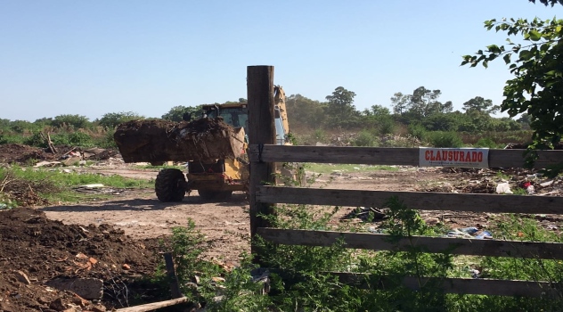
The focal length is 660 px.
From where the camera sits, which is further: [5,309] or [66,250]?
[66,250]

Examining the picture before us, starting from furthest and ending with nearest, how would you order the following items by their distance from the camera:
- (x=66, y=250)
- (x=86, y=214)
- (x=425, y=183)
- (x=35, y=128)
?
1. (x=35, y=128)
2. (x=425, y=183)
3. (x=86, y=214)
4. (x=66, y=250)

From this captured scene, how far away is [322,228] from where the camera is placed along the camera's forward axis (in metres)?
6.59

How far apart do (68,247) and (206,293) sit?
301cm

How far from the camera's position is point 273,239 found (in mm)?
6496

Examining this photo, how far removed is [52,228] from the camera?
26.9ft

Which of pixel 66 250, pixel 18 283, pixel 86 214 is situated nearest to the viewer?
pixel 18 283

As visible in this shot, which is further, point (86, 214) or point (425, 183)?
point (425, 183)

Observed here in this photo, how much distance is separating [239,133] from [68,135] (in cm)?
3162

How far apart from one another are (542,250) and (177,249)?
10.8 feet

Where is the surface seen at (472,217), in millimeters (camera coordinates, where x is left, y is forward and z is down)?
(-3410, 11820, 1105)

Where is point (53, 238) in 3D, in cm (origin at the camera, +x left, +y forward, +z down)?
(272, 790, 98)

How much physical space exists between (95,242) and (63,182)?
12.0 m

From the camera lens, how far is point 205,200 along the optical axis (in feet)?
52.0

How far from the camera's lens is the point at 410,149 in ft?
19.9

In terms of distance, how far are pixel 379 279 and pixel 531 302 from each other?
1.32 metres

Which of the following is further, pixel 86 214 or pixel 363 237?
pixel 86 214

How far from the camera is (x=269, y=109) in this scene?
22.5ft

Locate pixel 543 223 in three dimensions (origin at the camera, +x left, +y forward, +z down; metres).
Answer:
(-4.41, 11.12, 1.13)

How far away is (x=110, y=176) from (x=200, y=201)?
282 inches

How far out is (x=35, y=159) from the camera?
2958cm

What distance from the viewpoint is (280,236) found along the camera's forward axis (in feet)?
21.2

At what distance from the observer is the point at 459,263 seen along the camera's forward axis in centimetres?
736
